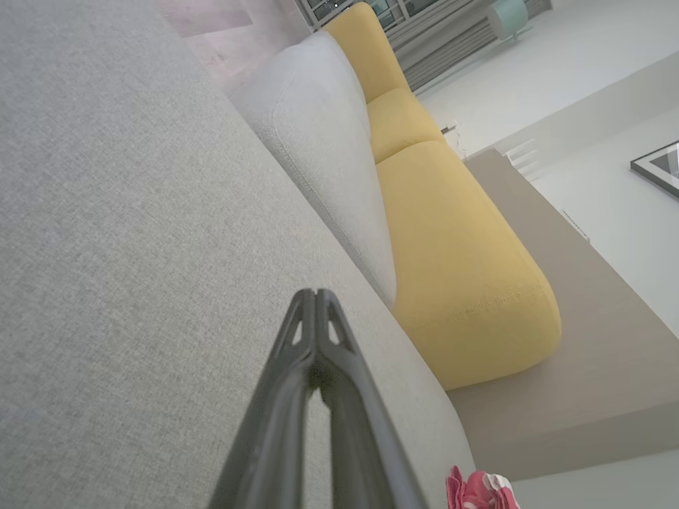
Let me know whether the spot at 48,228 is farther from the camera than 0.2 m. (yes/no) No.
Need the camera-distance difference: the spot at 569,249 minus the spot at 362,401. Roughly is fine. ~1.15 m.
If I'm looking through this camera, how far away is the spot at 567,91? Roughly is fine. ~2.01 m.
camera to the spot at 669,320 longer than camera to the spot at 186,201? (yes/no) Yes.
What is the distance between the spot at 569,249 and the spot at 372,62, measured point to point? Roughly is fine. ~2.13 m.
